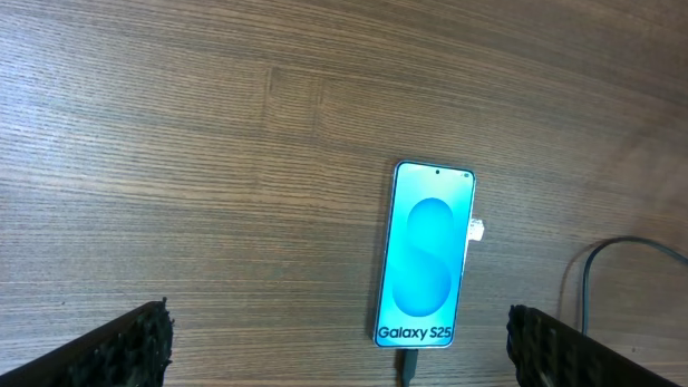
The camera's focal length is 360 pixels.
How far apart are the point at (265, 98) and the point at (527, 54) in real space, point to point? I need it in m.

~0.227 meters

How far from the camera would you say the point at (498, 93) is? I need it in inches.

I'd estimate 11.9 inches.

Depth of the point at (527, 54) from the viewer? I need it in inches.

12.2 inches or so.

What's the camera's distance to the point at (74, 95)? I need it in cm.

About 22.0 centimeters.

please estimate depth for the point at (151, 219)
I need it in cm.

Around 23.5 centimeters.

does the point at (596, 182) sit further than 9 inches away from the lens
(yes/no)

yes

